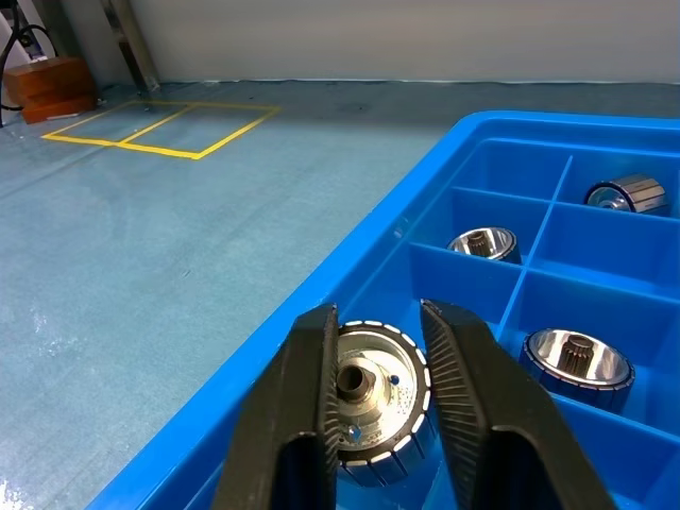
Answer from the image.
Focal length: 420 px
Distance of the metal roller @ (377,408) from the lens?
approximately 9.3 cm
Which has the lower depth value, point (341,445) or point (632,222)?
point (341,445)
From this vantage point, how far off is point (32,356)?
approximately 30.5 cm
